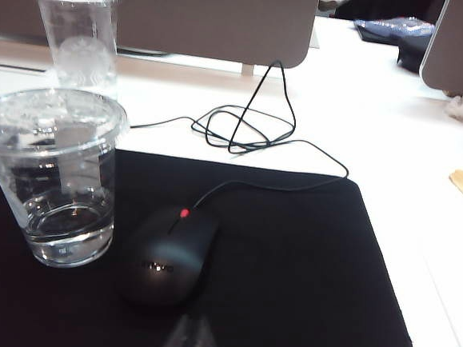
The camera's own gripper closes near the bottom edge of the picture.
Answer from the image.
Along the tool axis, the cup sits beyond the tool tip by 0.124 meters.
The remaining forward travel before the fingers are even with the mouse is 0.121 meters.
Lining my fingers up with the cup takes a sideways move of 0.096 meters to the left.
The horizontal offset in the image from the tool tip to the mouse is 0.037 meters to the left.
